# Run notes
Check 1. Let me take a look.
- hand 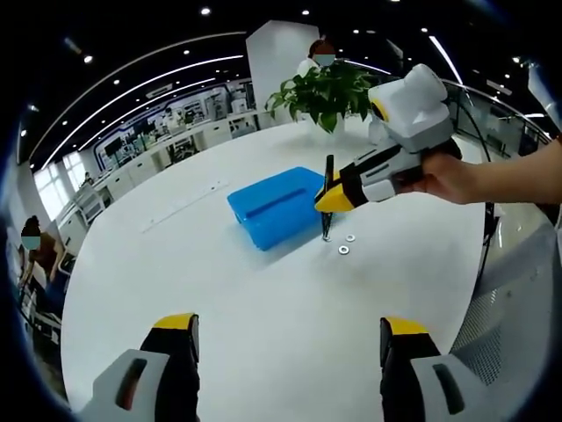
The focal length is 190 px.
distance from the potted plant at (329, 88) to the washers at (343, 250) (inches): 19.1
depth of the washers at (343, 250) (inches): 10.3
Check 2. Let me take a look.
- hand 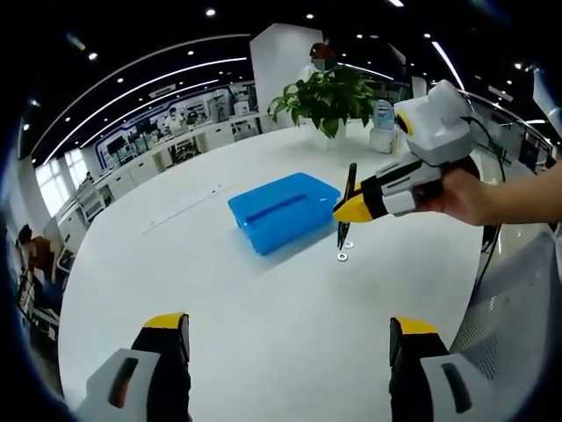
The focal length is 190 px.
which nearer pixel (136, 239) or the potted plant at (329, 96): pixel (136, 239)
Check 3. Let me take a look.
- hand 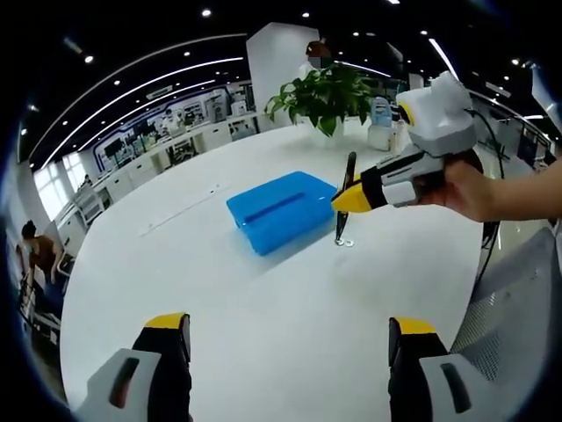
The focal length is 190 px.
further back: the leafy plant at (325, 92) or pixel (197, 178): pixel (197, 178)
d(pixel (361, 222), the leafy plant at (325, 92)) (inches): 16.3
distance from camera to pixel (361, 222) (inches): 12.2
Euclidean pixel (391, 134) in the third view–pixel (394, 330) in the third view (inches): 26.5
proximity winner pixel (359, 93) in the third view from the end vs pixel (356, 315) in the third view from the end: pixel (356, 315) in the third view from the end
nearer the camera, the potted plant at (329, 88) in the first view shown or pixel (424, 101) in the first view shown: pixel (424, 101) in the first view shown
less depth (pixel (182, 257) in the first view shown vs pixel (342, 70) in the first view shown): pixel (182, 257) in the first view shown
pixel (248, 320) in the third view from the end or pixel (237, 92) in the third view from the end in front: pixel (248, 320) in the third view from the end
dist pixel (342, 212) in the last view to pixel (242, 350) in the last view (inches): 8.0
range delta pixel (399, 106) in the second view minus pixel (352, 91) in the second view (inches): -13.2
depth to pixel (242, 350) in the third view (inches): 6.8
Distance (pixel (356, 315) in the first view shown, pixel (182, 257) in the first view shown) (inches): 11.6
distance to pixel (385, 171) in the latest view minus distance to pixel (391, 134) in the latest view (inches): -14.0
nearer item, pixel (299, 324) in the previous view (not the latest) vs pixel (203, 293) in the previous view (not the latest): pixel (299, 324) in the previous view (not the latest)
